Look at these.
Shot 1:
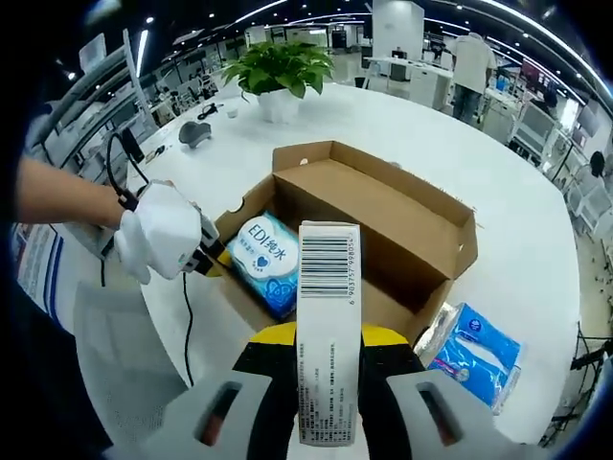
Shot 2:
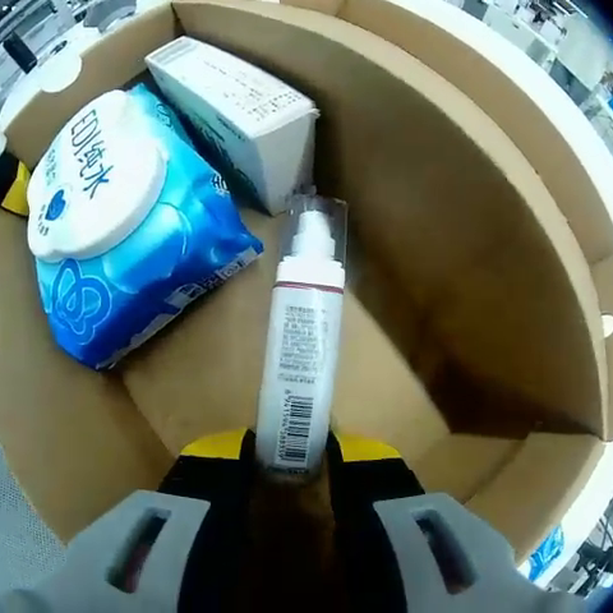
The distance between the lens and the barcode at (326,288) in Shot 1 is 8.9 centimeters.
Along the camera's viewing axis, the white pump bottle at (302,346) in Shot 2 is 9.6 centimeters out.
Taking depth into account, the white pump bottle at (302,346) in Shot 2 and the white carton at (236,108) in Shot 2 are 8.7 centimeters apart.
